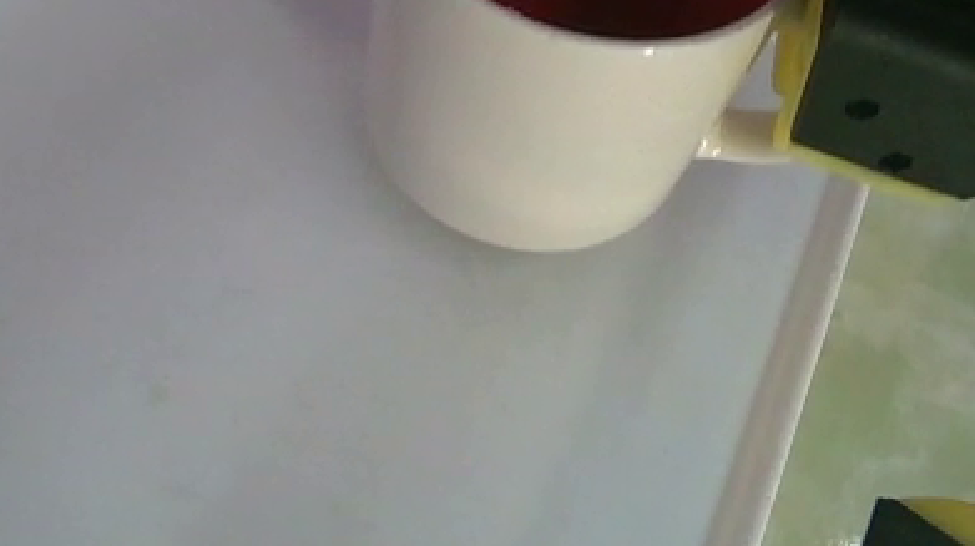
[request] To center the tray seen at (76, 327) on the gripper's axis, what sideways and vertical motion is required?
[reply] Left: 7.6 cm and down: 7.6 cm.
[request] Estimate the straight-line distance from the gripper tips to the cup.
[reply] Roughly 10.2 cm.
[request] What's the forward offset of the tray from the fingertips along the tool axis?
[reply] Roughly 12.0 cm.
